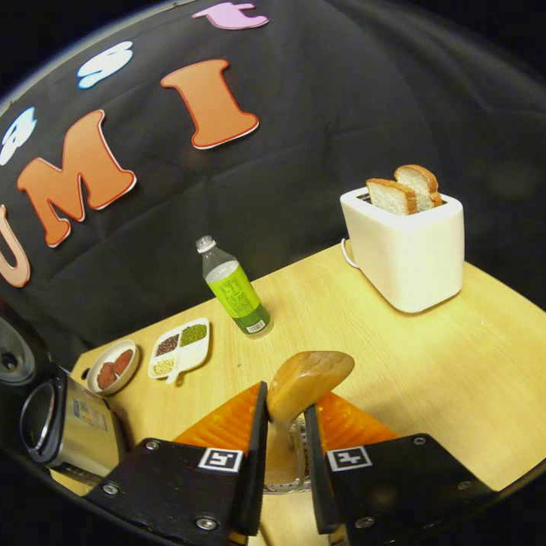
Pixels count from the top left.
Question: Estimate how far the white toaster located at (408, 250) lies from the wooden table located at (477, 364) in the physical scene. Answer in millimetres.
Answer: That's roughly 186 mm.

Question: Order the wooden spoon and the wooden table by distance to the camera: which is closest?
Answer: The wooden spoon is closer.

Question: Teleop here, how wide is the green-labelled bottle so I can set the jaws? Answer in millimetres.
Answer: 60 mm, roughly.

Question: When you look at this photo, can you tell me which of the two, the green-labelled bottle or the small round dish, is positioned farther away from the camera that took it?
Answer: Looks like the small round dish.

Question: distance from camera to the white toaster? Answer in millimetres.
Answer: Its depth is about 255 mm.

